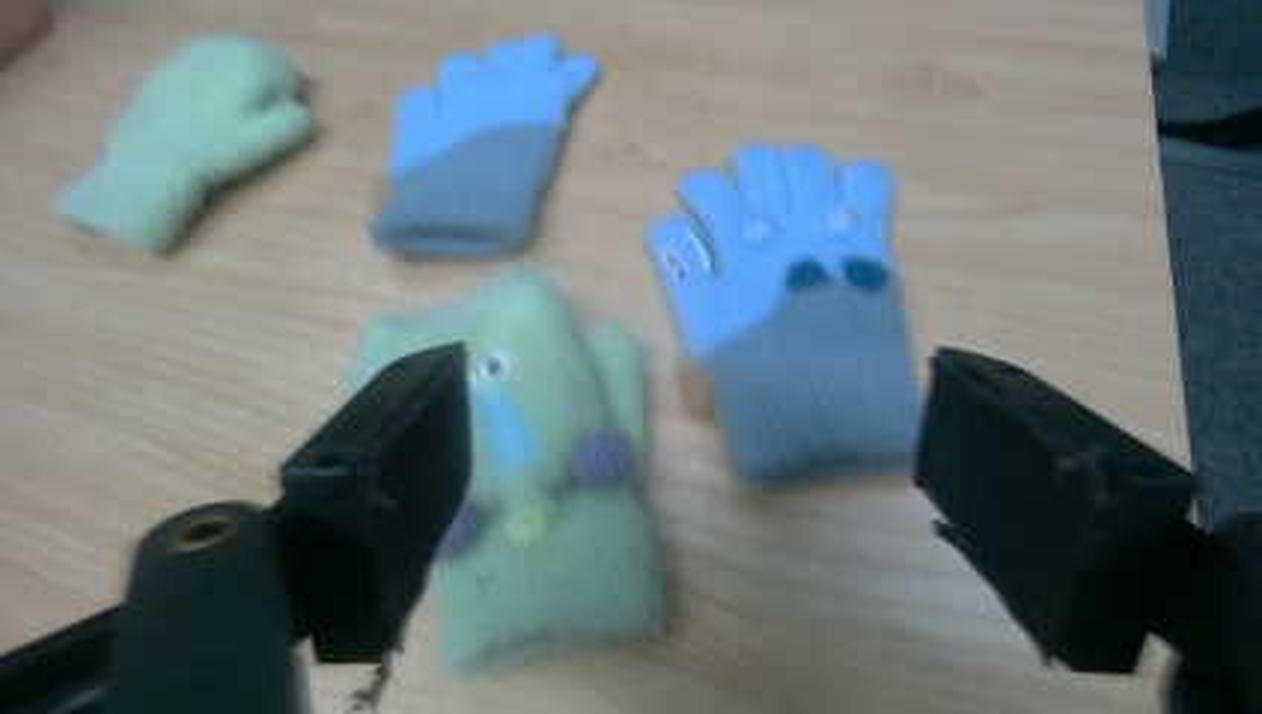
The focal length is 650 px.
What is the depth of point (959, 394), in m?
0.086
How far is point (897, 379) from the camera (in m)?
0.180
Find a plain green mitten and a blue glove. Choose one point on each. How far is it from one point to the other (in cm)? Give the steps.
Plain green mitten: pixel (186, 141), depth ~ 26.5 cm
Blue glove: pixel (483, 141), depth ~ 25.5 cm
Difference across the image ~ 12.6 cm
Depth difference = 26.5 - 25.5 = 1.0 cm
Distance = sqrt(difference across the image**2 + depth difference**2) = sqrt(12.6**2 + 1.0**2) = 12.6 cm
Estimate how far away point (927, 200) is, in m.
0.232
